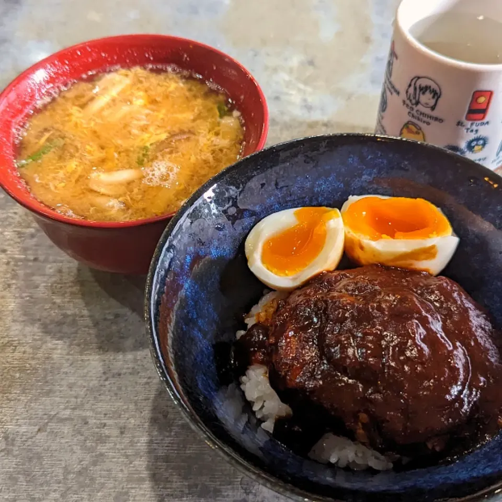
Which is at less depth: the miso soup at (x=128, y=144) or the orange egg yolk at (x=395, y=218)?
the orange egg yolk
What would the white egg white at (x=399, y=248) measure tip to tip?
4.6 cm
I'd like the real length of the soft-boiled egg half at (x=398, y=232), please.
5.0 cm
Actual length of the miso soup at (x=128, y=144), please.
11.5 cm
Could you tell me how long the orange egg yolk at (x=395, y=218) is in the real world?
4.7 cm
